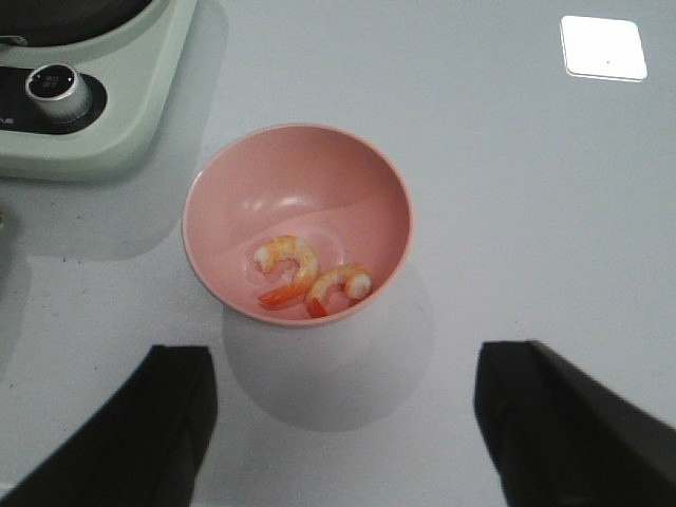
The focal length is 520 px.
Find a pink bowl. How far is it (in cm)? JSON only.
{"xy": [311, 182], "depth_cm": 35.5}
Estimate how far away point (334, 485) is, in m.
0.30
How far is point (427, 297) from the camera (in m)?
0.35
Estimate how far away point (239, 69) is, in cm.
43.0
